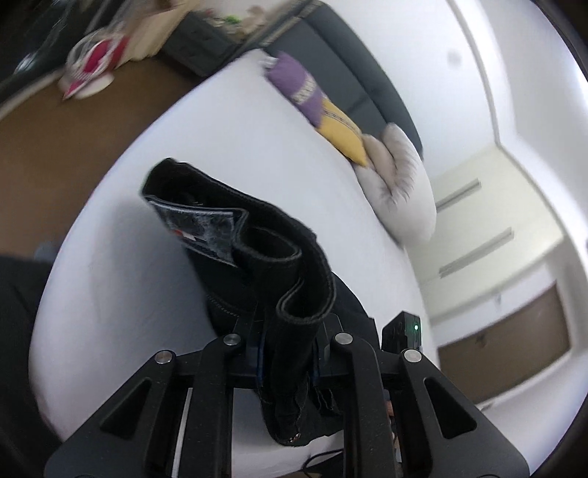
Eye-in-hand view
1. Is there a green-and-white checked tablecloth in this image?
no
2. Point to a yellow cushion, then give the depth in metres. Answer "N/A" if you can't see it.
(341, 132), 1.25 m
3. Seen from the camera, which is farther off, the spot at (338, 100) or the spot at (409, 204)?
spot at (338, 100)
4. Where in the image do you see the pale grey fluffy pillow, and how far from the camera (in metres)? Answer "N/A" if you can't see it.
(401, 188), 1.17 m
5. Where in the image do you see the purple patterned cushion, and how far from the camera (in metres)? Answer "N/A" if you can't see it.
(294, 88), 0.98 m
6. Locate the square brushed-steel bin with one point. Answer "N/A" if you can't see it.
N/A
